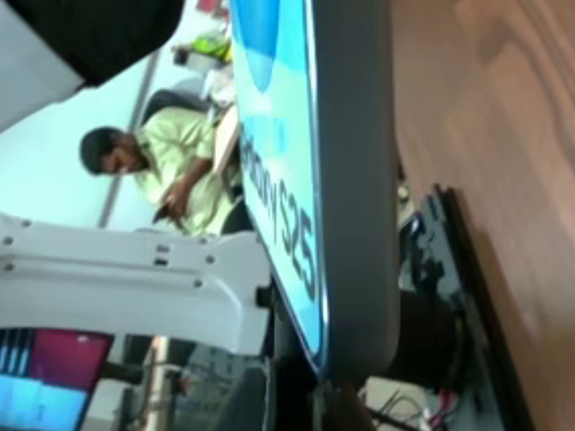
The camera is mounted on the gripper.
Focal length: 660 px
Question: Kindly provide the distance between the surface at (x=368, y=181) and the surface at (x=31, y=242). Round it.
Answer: roughly 38 cm

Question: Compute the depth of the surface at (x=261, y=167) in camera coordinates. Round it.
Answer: It's about 9 cm away.

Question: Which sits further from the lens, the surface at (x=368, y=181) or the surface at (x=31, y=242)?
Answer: The surface at (x=31, y=242), I'd say.

